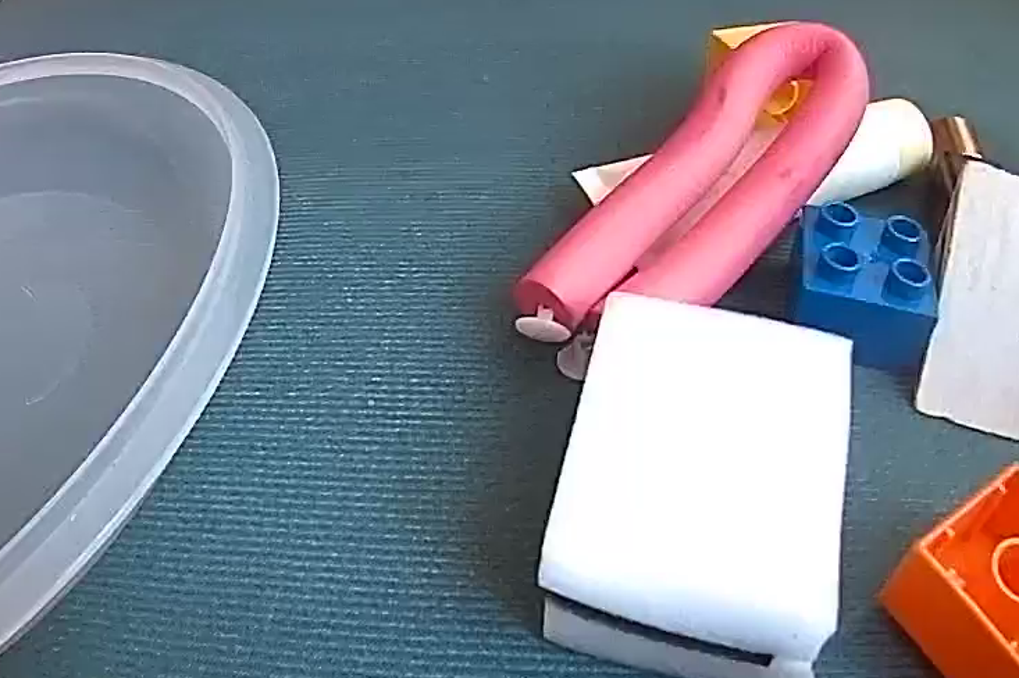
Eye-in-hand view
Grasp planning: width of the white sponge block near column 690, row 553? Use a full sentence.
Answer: The estimated width of the white sponge block near column 690, row 553 is 1.7 inches.
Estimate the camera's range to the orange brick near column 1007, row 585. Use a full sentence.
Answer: From where the picture was taken, the orange brick near column 1007, row 585 is about 5.1 inches away.
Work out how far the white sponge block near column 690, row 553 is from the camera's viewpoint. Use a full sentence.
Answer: The white sponge block near column 690, row 553 sits 4.7 inches from the camera.
